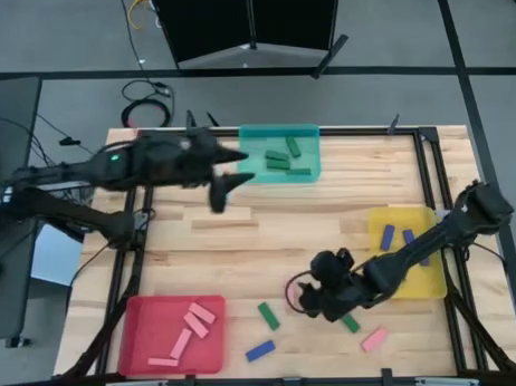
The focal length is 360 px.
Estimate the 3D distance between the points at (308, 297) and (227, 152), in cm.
37.0
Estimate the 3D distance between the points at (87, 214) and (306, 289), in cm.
54.2
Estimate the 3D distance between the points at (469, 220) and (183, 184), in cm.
53.7
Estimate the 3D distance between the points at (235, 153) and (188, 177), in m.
0.118
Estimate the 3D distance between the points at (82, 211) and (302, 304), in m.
0.549
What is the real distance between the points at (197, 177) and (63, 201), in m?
0.342
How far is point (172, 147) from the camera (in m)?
0.595
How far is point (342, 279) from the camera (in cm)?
79.4
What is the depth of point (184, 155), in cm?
67.8
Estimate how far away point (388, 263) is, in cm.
70.0
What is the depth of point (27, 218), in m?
0.727
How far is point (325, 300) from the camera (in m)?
0.724
